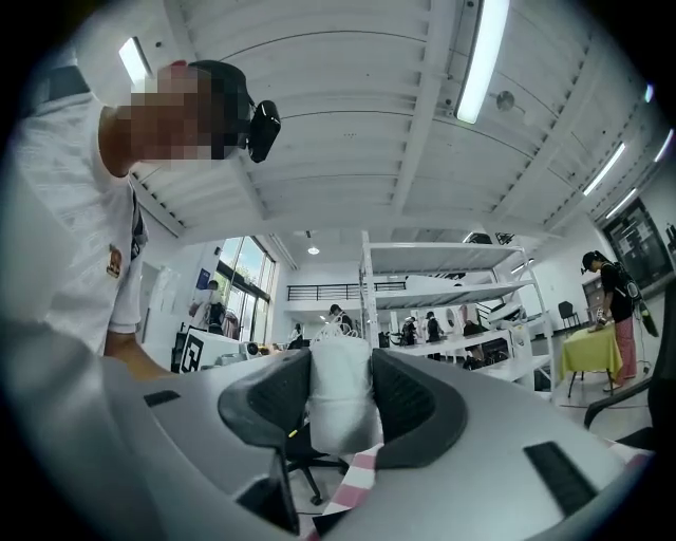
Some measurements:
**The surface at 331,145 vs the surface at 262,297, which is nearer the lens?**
the surface at 331,145

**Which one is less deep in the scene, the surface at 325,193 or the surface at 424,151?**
the surface at 424,151

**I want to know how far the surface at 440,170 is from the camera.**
about 1.66 metres

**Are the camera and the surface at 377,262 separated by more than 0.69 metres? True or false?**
true

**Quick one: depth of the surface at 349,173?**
about 1.79 metres

